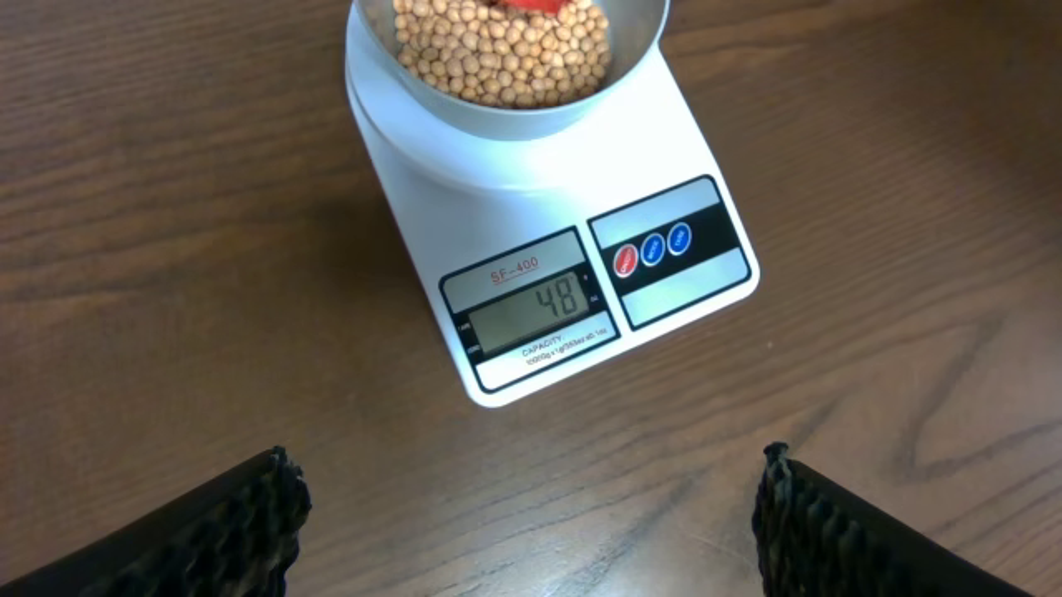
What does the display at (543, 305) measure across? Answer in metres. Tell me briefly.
From the image, the width of the display at (543, 305) is estimated at 0.020 metres.

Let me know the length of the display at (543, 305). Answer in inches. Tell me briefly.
At full length, the display at (543, 305) measures close to 2.0 inches.

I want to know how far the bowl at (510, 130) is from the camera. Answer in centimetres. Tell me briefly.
Seen from the camera, the bowl at (510, 130) lies at a depth of 20.4 centimetres.

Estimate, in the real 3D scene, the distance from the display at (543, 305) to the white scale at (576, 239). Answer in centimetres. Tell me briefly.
The distance separating the display at (543, 305) and the white scale at (576, 239) is roughly 3.4 centimetres.

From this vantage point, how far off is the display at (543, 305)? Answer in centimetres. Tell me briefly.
The depth of the display at (543, 305) is 24.2 centimetres.

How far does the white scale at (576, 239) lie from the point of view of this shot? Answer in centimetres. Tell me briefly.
The white scale at (576, 239) lies at roughly 24.7 centimetres from the camera.

